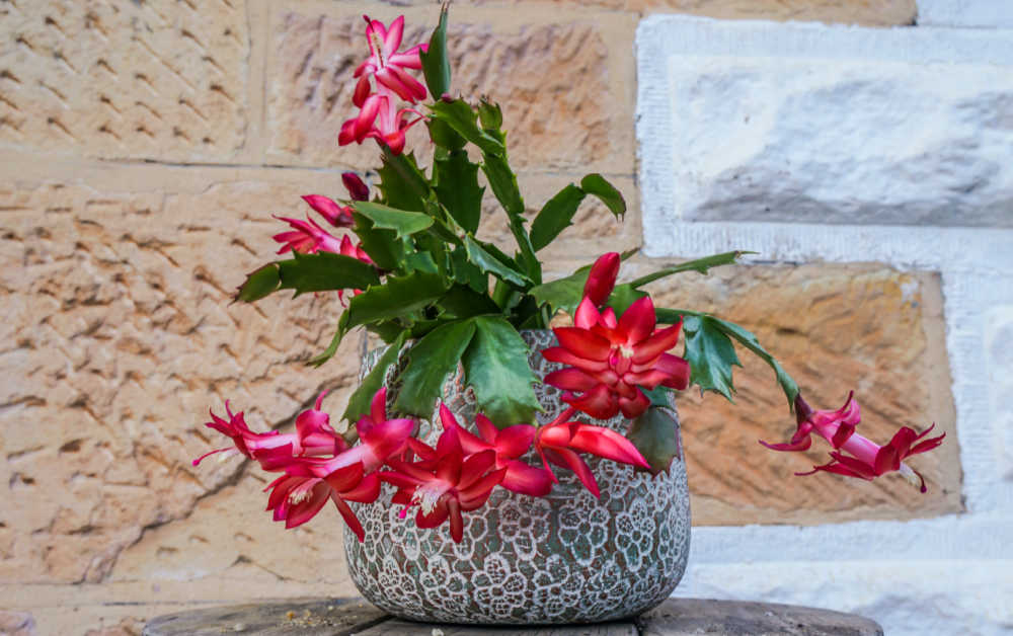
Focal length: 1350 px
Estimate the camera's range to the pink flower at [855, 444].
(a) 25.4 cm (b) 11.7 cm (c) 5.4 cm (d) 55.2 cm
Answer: d
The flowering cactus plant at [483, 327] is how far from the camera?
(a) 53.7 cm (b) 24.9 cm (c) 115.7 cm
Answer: a
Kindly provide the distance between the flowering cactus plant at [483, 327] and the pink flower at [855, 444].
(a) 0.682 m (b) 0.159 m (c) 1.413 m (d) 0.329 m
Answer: b
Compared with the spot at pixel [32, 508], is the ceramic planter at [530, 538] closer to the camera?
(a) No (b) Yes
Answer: b
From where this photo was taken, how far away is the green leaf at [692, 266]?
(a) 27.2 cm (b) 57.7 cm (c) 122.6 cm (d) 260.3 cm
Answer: b
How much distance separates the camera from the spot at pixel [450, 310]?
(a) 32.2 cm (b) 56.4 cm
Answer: b
